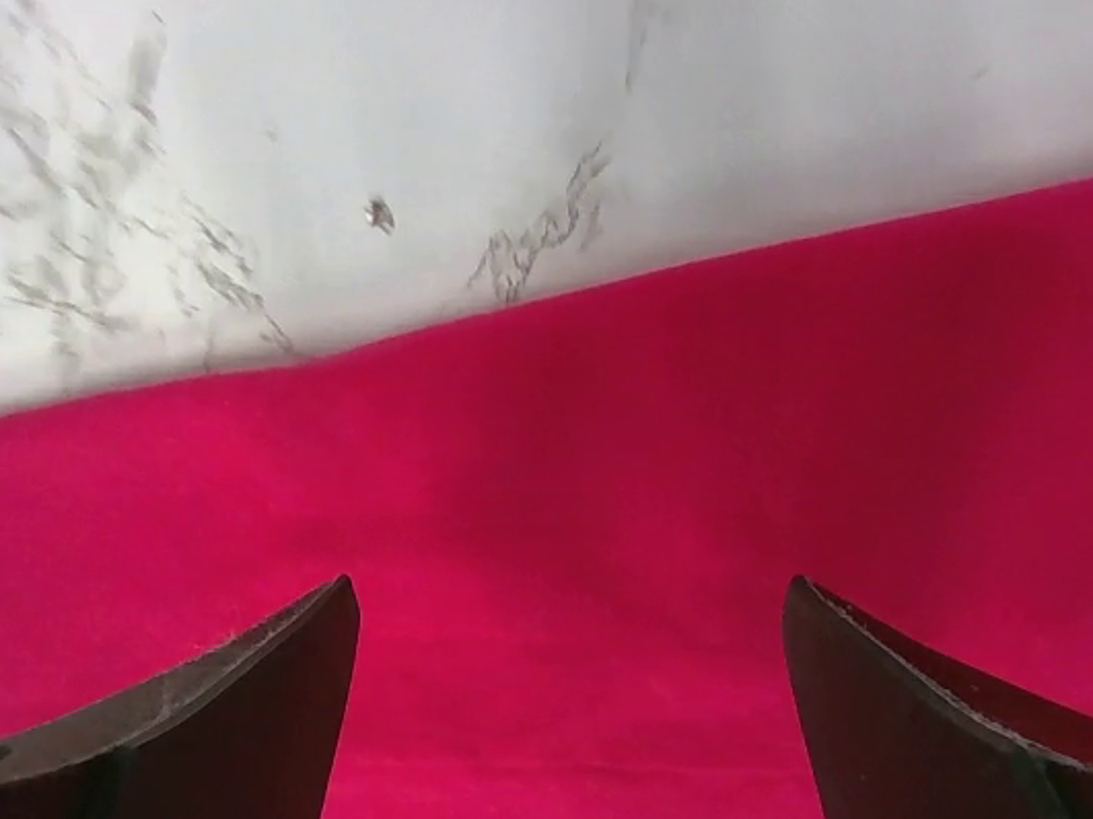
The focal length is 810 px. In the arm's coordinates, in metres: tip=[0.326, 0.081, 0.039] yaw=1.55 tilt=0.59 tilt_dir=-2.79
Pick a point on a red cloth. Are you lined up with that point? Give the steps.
Red cloth: at (964, 418)
Going straight down, the gripper lands at: (597, 554)
Gap right in the image: about 0.068 m
Gap up in the image: about 0.033 m
Image right, in the arm's axes = (cos(yaw), sin(yaw)) = (cos(1.55), sin(1.55)) = (0.021, 1.000)
Image up, in the arm's axes = (-sin(yaw), cos(yaw)) = (-1.000, 0.021)
Move = gap right * image right + gap up * image up = 0.068 * (0.021, 1.000) + 0.033 * (-1.000, 0.021) = (-0.032, 0.069) m
Goal = tip + move = (0.326, 0.081) + (-0.032, 0.069) = (0.294, 0.150) m
Distance to move = sqrt((-0.032)^2 + 0.069^2) = 0.076 m
Lined up (within 0.02 m)? 0.076 >= 0.02, so no
